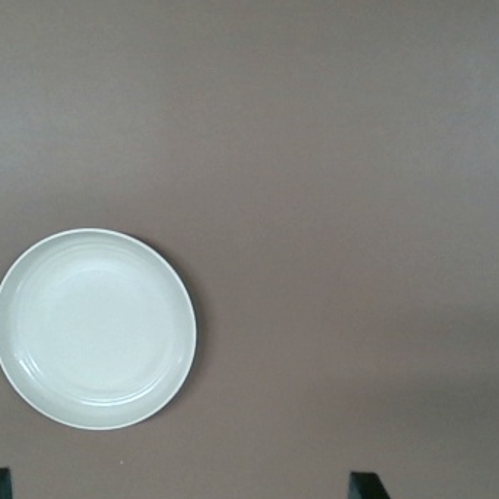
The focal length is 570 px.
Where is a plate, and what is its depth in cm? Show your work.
Position in the image: (93, 311)
Endpoints: (94, 228), (94, 429)
Apparent span = 429 − 228 = 201 px
Physical span ≈ 19.9 cm
Distance = focal length × physical span / apparent span = 570 × 19.9 / 201 = 56.4 cm
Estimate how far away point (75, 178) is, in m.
0.552
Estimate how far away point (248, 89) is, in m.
0.532
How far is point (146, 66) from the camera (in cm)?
53.4
